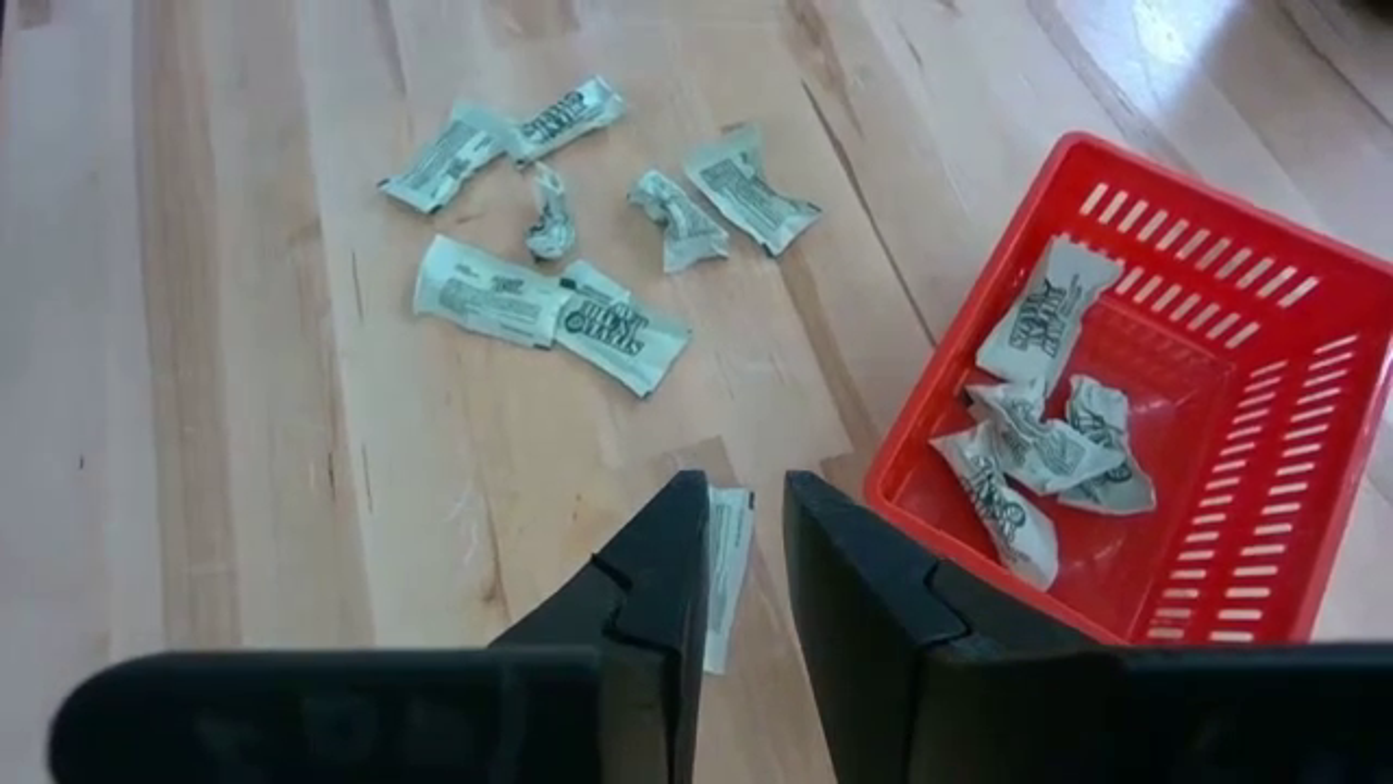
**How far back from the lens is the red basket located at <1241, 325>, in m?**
0.251 meters.

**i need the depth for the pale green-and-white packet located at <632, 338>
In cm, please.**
27.2 centimeters.

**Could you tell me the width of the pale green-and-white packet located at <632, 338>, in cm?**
3.0 centimeters.

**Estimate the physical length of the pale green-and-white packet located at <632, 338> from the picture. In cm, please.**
4.8 centimeters.

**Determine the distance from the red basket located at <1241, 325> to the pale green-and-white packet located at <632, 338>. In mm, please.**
220 millimeters.

